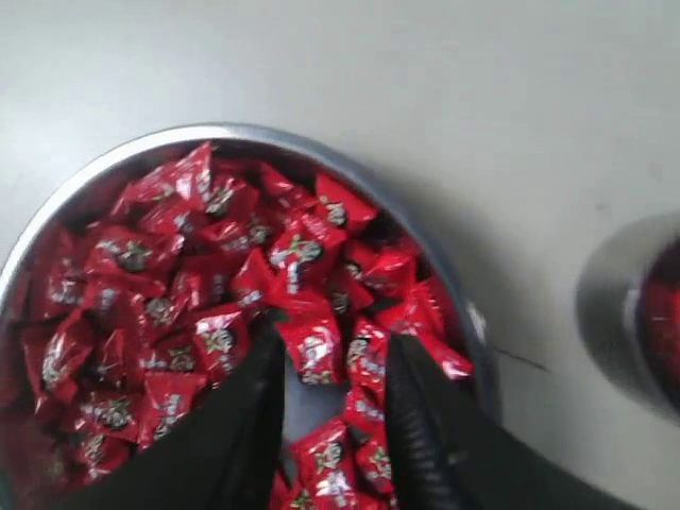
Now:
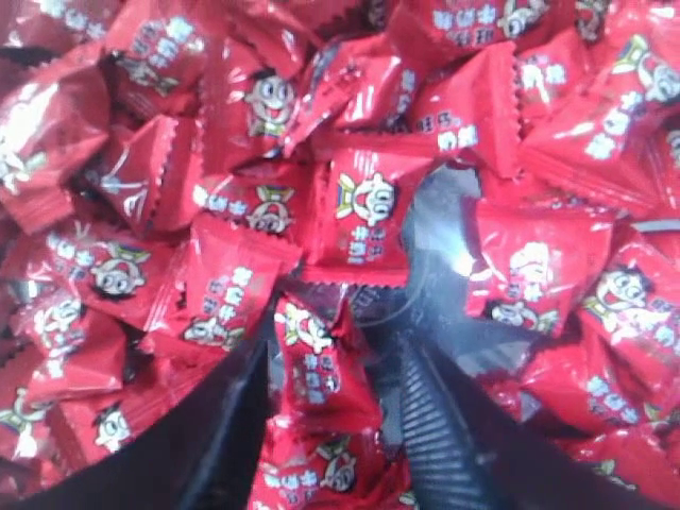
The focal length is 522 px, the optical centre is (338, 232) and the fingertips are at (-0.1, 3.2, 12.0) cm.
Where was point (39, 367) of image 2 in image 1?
[86, 474]
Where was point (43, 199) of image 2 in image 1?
[66, 386]
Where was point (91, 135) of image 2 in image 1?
[85, 349]
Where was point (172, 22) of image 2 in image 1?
[104, 292]
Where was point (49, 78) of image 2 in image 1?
[62, 329]
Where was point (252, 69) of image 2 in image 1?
[143, 299]
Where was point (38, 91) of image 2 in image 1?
[58, 336]
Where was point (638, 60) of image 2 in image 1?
[295, 246]
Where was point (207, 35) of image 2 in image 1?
[120, 292]
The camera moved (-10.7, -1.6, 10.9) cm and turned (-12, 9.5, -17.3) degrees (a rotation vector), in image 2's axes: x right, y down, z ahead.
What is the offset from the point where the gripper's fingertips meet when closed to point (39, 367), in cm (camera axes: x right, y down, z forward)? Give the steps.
Same point in image 1: (86, 474)
Lens distortion: small
Corrected for the turn = (86, 474) rotated by (12, -9.5, 17.3) degrees = (-60, 271)
Shift in x = -60 - 39 = -99 px
Pixels from centre = -60 - 338 = -398 px
Depth = (focal length * move right - pixels from centre * move ahead) / shift = (522 * (-10.7) - (-398) * 10.9) / (-99) = (-5585.4 - (-4338.2)) / (-99) = -1247.2 / (-99) = 12.6 cm
Right of the camera = (x - centre x) * depth / focal length = (39 - 338) * 12.6 / 522 = -7.2 cm
Down from the camera = (y - centre y) * depth / focal length = (367 - 232) * 12.6 / 522 = 3.3 cm
Offset = (right, down, depth) - fingertips = (-7.2, 3.3, 12.6) - (-0.1, 3.2, 12.0) = (-7.1, 0.1, 0.6) cm
If I closed now, would that point be between the fingertips? no
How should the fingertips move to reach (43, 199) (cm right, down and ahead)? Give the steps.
Same point in image 1: (66, 386)
Lens distortion: small
Corrected for the turn = (66, 386) rotated by (12, -9.5, 17.3) degrees = (-67, 177)
Shift in x = -67 - 43 = -110 px
Pixels from centre = -67 - 338 = -405 px
Depth = (focal length * move right - pixels from centre * move ahead) / shift = (522 * (-10.7) - (-405) * 10.9) / (-110) = (-5585.4 - (-4414.5)) / (-110) = -1170.9 / (-110) = 10.6 cm
Right of the camera = (x - centre x) * depth / focal length = (43 - 338) * 10.6 / 522 = -6.0 cm
Down from the camera = (y - centre y) * depth / focal length = (199 - 232) * 10.6 / 522 = -0.7 cm
Offset = (right, down, depth) - fingertips = (-6.0, -0.7, 10.6) - (-0.1, 3.2, 12.0) = (-5.9, -3.9, -1.4) cm
If I closed now, would that point be between the fingertips? no
